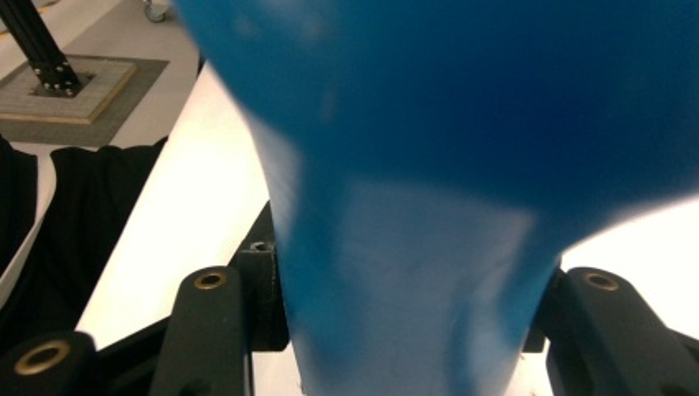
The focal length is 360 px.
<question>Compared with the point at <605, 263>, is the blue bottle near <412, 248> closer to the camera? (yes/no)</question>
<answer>yes</answer>
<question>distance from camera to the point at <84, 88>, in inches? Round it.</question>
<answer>52 in</answer>
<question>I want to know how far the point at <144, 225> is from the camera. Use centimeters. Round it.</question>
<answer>24 cm</answer>
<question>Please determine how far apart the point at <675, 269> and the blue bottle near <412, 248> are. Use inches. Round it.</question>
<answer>11 in</answer>
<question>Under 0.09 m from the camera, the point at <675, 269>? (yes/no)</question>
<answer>no</answer>
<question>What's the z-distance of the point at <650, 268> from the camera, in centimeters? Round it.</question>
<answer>24 cm</answer>
